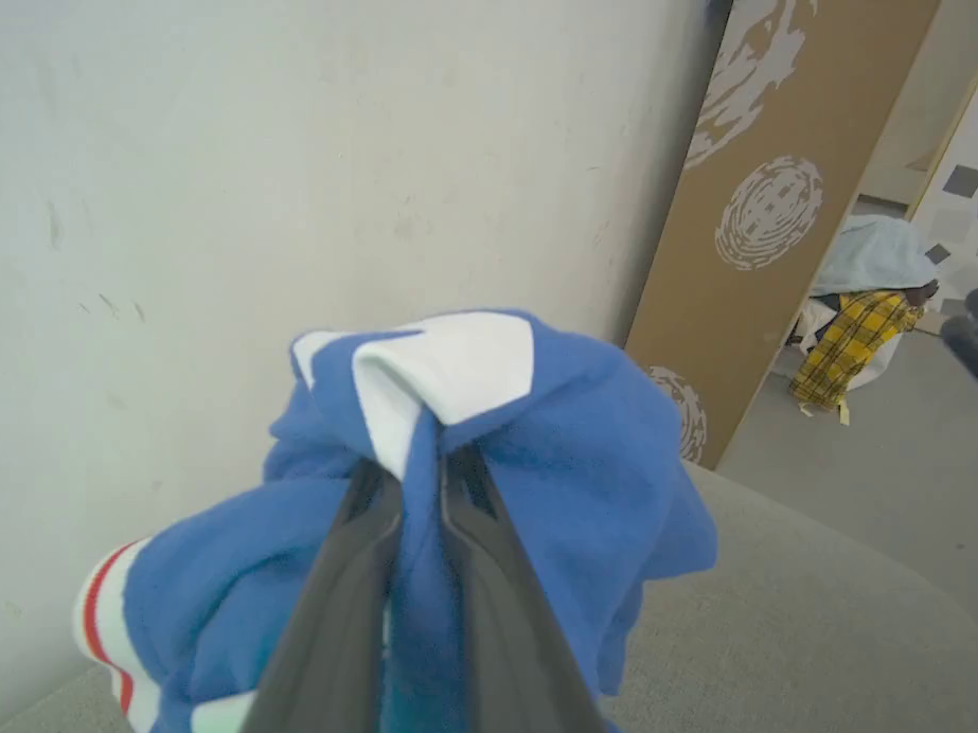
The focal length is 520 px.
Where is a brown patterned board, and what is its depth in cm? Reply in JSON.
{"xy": [771, 212], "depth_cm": 78.9}
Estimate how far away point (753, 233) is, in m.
0.82
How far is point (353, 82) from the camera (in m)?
0.39
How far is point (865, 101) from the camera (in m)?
0.67
